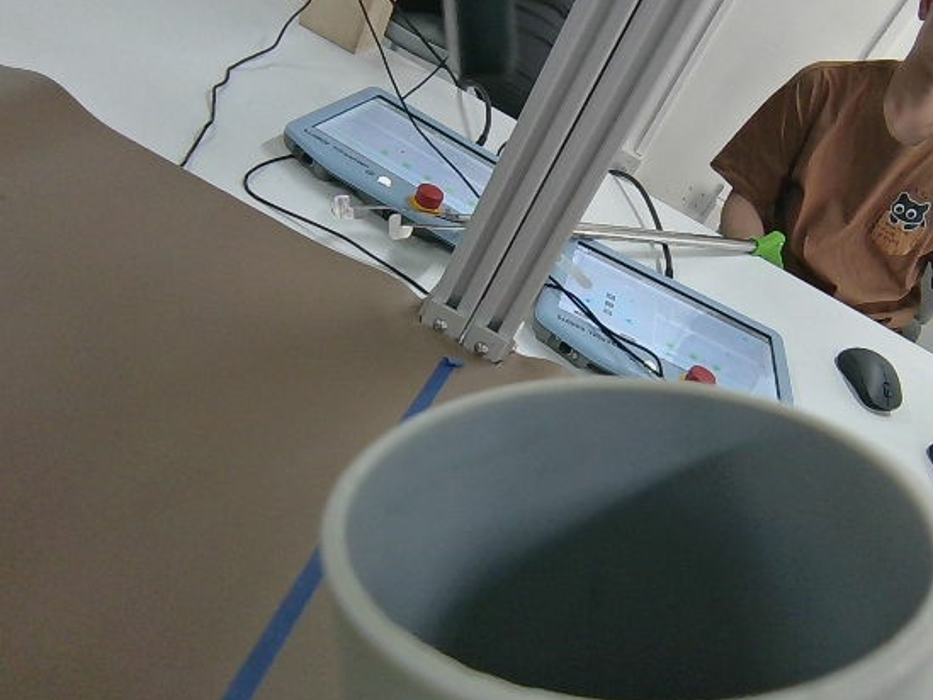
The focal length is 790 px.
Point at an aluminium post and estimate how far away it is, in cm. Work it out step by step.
Pixel: (561, 116)
Opposite edges: (538, 83), (629, 129)
Apparent size = sqrt((629 - 538)^2 + (129 - 83)^2) = 102 px
True size ≈ 5.8 cm
Depth = focal length * true size / apparent size = 790 * 5.8 / 102 = 44.9 cm
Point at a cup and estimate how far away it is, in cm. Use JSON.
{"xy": [644, 556], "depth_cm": 14.9}
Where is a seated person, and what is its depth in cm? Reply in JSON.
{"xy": [882, 199], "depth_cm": 144.5}
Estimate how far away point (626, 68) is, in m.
0.44
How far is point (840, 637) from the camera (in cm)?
12.3
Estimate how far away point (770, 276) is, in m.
1.19
